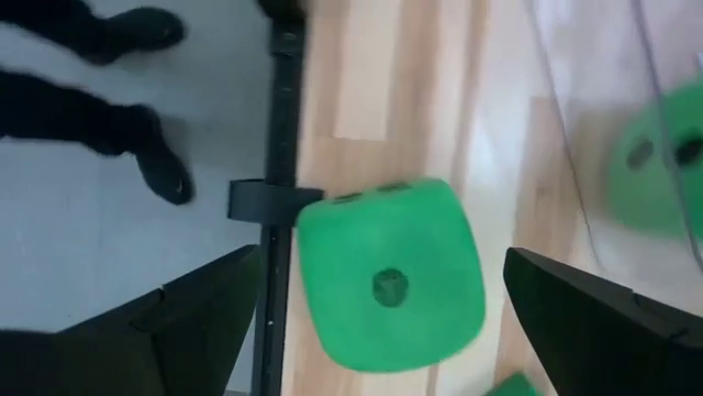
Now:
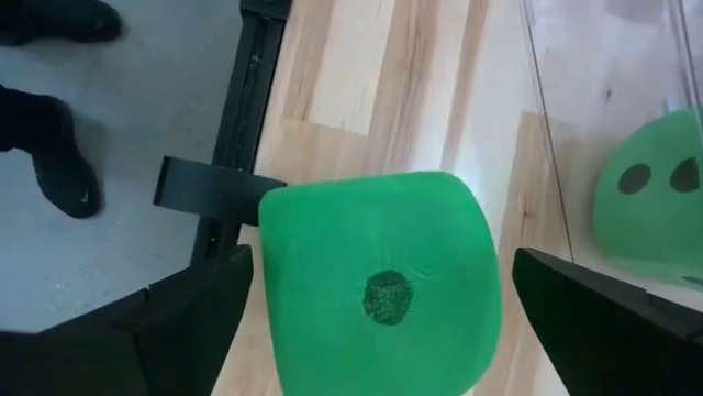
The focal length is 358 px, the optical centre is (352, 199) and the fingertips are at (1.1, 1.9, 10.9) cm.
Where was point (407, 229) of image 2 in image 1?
[399, 236]
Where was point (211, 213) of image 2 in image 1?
[269, 222]
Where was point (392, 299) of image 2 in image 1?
[394, 289]
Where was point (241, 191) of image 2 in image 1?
[288, 202]
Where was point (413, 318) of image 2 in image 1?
[411, 302]
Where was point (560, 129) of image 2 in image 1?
[573, 104]
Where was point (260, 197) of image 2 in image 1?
[299, 210]
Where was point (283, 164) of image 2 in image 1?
[319, 174]
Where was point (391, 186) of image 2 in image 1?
[386, 205]
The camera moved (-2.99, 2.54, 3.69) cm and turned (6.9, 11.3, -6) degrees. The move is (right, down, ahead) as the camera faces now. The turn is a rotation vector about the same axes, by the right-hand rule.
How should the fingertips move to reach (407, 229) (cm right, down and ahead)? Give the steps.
Same point in image 1: (399, 236)
Lens distortion: small
With the camera's turn undone = (399, 236) rotated by (-6.9, -11.3, 6) degrees = (322, 281)
Disparity in x = 322 - 407 = -85 px
Pixels from centre = 322 - 352 = -30 px
Depth = (focal length * move right - pixels from centre * move ahead) / disparity = (358 * (-2.99) - (-30) * 3.69) / (-85) = (-1070.42 - (-110.7)) / (-85) = -959.72 / (-85) = 11.3 cm
Right of the camera = (x - centre x) * depth / focal length = (407 - 352) * 11.3 / 358 = 1.7 cm
Down from the camera = (y - centre y) * depth / focal length = (229 - 199) * 11.3 / 358 = 0.9 cm
From the fingertips = (right, down, depth) - fingertips = (1.7, 0.9, 11.3) - (1.1, 1.9, 10.9) = (0.6, -1.0, 0.4) cm
Between the fingers? maybe
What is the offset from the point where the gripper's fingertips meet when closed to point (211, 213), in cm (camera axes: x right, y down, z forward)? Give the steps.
Same point in image 1: (269, 222)
Lens distortion: small
With the camera's turn undone = (269, 222) rotated by (-6.9, -11.3, 6) degrees = (184, 256)
Disparity in y = 256 - 213 = 43 px
Pixels from centre = 256 - 199 = 57 px
Depth = (focal length * move down - pixels from centre * move ahead) / disparity = (358 * 2.54 - 57 * 3.69) / 43 = (909.32 - 210.33) / 43 = 698.99 / 43 = 16.3 cm
Right of the camera = (x - centre x) * depth / focal length = (211 - 352) * 16.3 / 358 = -6.4 cm
Down from the camera = (y - centre y) * depth / focal length = (213 - 199) * 16.3 / 358 = 0.6 cm
From the fingertips = (right, down, depth) - fingertips = (-6.4, 0.6, 16.3) - (1.1, 1.9, 10.9) = (-7.5, -1.3, 5.4) cm
Between the fingers? no
